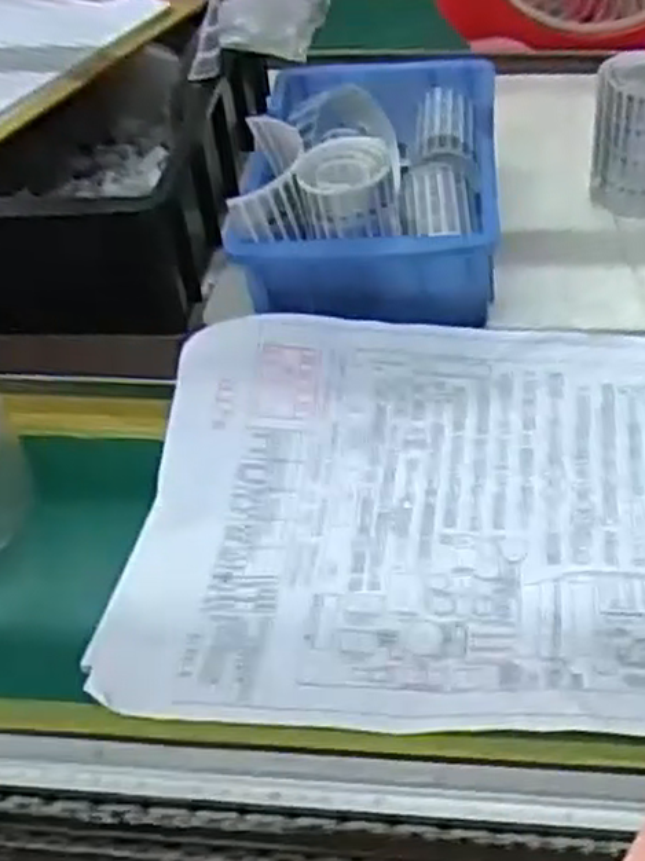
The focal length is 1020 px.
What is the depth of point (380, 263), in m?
0.513
